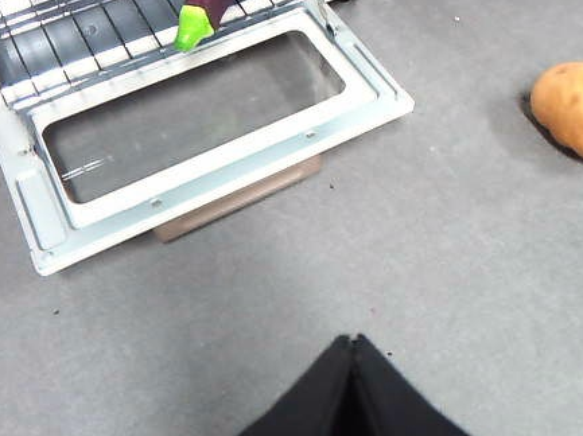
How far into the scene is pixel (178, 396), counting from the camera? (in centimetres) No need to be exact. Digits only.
41
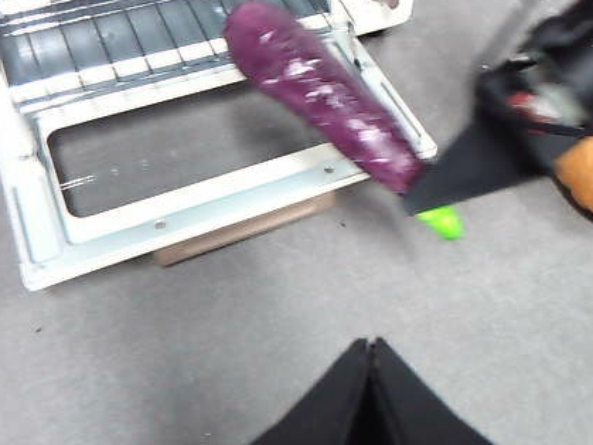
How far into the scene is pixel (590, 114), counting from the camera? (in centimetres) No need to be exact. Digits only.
30
